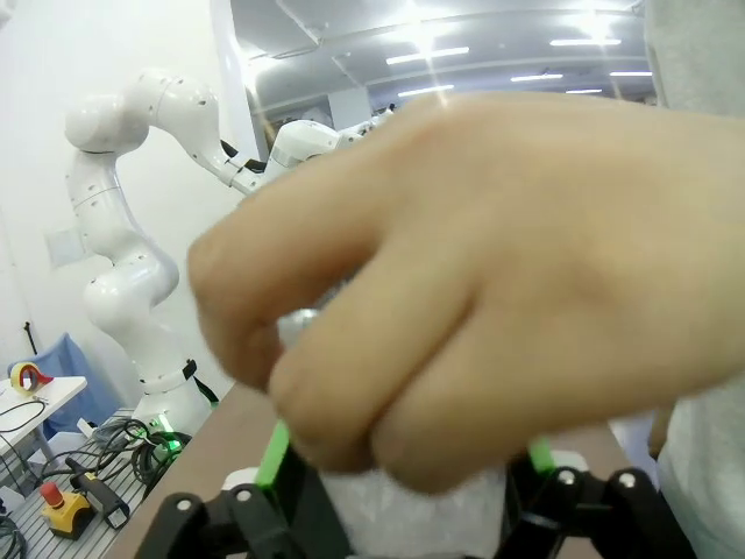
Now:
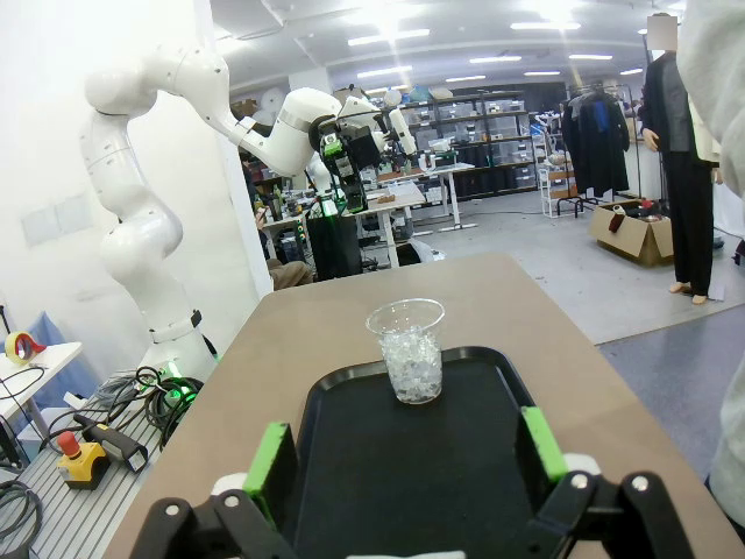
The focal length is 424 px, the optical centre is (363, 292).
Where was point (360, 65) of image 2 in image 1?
[400, 85]
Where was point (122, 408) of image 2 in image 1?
[113, 456]
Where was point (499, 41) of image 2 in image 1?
[540, 58]
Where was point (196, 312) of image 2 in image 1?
[190, 362]
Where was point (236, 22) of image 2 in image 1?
[271, 40]
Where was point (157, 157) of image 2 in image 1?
[179, 182]
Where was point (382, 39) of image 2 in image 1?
[420, 57]
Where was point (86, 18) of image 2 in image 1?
[107, 37]
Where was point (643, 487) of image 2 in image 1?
on the gripper
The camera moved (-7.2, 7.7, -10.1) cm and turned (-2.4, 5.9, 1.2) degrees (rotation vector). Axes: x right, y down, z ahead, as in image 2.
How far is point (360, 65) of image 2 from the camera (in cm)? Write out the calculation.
In image 1: (400, 85)
Lens distortion: too large to triangulate
Estimated depth ≈ 529.7 cm
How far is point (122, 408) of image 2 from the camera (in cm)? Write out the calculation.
In image 1: (113, 456)
Lens distortion: too large to triangulate
Estimated depth ≈ 81.0 cm
